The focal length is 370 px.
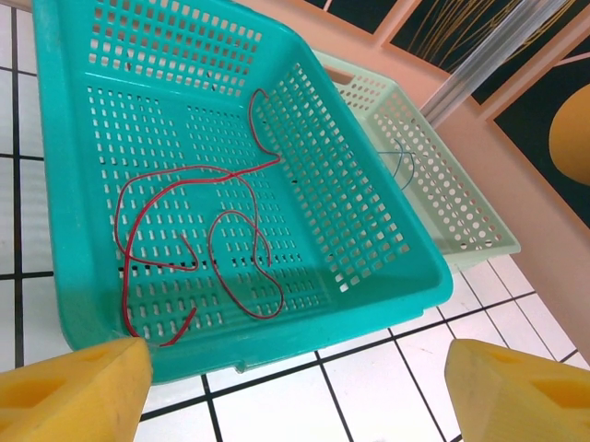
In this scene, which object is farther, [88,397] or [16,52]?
[16,52]

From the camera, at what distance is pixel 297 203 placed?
1.271 ft

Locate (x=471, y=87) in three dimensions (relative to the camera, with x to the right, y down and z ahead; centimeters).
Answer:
(36.6, -27.9, 74.2)

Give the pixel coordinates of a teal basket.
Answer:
(84, 184)

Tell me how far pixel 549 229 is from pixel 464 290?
284mm

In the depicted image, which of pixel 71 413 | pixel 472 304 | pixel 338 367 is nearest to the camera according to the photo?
pixel 71 413

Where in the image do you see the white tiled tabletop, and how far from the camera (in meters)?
[369, 388], 0.311 meters

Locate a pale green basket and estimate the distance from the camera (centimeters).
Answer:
[452, 197], 52.7 centimeters

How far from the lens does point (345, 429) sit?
27.7cm

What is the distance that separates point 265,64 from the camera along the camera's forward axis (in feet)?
1.40

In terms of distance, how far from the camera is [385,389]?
320 millimetres

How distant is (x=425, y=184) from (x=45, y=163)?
505mm

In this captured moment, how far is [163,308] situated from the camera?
255mm

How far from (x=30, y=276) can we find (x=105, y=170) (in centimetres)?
10.6

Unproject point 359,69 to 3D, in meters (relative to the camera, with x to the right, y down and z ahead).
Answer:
(0.099, -0.230, 0.543)

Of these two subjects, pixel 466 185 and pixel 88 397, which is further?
pixel 466 185

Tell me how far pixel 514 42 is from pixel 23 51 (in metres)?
0.77

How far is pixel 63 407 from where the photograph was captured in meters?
0.06

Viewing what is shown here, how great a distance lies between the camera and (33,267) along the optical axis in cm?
22.8

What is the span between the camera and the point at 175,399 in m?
0.23
